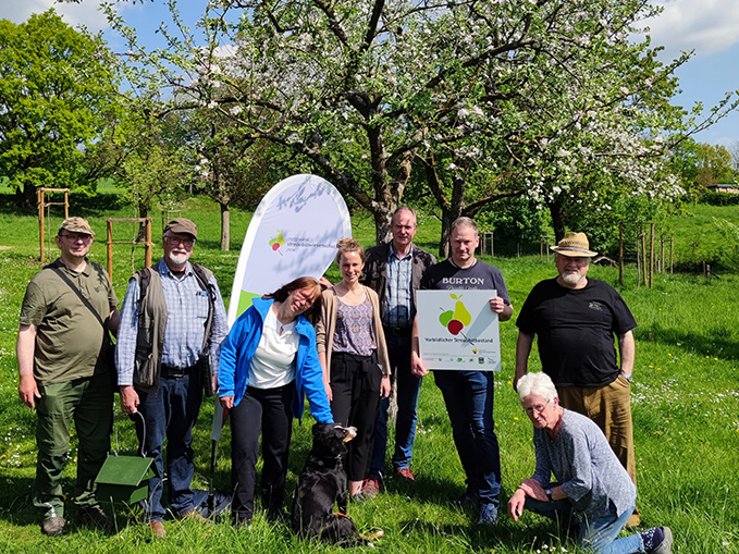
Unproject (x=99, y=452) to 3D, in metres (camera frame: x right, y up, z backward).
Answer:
(-2.11, -1.37, -4.69)

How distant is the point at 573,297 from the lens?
441 centimetres

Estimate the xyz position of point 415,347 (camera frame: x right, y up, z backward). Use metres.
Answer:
(0.37, -0.58, -4.99)

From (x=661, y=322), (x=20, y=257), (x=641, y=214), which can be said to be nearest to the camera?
(x=661, y=322)

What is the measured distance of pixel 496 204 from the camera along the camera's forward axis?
26807 millimetres

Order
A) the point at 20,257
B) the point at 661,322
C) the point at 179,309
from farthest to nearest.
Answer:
the point at 20,257 > the point at 661,322 > the point at 179,309

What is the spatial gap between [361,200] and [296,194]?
92cm

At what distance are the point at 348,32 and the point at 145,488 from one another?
486 cm

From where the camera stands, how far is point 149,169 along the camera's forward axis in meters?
31.2

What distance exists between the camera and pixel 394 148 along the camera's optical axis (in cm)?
674

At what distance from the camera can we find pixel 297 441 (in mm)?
6295

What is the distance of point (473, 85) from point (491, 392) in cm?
301

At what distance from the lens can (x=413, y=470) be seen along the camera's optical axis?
5566mm

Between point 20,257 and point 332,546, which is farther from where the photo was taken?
point 20,257

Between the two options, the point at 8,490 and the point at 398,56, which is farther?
the point at 398,56

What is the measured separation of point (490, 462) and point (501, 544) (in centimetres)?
84

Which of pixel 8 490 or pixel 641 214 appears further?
pixel 641 214

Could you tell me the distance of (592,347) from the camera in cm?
433

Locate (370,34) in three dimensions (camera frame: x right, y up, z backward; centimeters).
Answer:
(1, 260, -658)

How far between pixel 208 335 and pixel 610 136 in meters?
5.07

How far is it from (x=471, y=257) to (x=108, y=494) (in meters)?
3.16

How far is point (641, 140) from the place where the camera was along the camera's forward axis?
29.8ft

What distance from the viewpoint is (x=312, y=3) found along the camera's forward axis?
6303 millimetres
